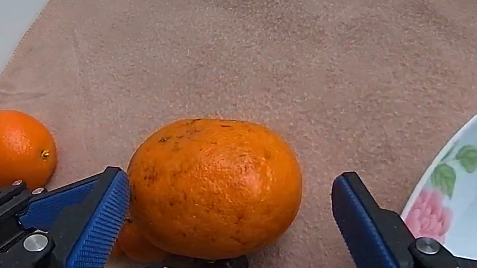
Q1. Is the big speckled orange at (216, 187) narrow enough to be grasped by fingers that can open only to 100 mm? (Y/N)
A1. Y.

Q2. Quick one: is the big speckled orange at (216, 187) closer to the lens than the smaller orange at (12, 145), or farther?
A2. closer

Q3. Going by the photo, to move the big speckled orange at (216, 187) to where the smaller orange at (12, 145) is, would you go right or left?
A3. left

